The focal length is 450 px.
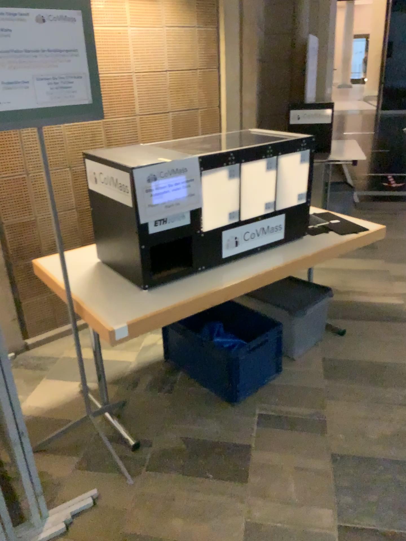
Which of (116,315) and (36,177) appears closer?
(116,315)

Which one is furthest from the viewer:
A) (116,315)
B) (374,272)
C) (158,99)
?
(374,272)

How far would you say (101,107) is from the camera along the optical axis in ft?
8.93

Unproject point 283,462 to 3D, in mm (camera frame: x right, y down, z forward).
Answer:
(348, 849, 1939)

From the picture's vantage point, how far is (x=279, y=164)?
2.12m

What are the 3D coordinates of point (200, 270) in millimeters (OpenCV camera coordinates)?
(-5, 27, 2037)

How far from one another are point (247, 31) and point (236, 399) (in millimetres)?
2547

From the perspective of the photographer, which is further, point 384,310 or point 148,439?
point 384,310

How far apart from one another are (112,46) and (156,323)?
1801 millimetres

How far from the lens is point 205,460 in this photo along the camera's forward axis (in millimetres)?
1974

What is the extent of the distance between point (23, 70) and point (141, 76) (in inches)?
58.6

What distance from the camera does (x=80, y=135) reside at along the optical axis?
107 inches

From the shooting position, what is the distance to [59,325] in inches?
116

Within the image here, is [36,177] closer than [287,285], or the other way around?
[36,177]

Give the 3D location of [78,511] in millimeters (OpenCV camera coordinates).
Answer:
(-480, 958, 1758)

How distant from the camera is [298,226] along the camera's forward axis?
2.36 metres

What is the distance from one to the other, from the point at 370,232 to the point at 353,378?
79 centimetres

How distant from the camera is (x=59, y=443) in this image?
2.09m

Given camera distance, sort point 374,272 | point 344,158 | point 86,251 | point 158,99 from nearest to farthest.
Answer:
point 86,251
point 158,99
point 374,272
point 344,158

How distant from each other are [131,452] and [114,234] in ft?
3.20

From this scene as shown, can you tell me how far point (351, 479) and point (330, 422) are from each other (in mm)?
329

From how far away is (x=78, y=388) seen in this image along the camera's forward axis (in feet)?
7.96

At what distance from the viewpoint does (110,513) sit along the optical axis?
5.75 ft
